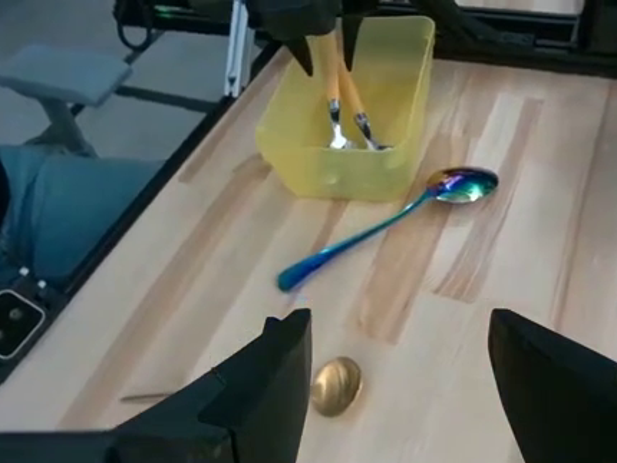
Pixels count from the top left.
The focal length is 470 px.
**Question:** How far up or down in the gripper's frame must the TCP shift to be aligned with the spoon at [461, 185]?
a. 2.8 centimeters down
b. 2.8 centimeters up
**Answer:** a. 2.8 centimeters down

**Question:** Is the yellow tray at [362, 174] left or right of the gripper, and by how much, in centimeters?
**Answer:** 1.6 centimeters to the left.

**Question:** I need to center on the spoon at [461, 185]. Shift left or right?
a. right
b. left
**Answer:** a. right

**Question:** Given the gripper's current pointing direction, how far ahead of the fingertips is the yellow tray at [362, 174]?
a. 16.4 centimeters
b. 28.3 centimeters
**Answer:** b. 28.3 centimeters

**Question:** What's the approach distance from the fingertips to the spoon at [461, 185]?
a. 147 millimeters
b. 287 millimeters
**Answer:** b. 287 millimeters

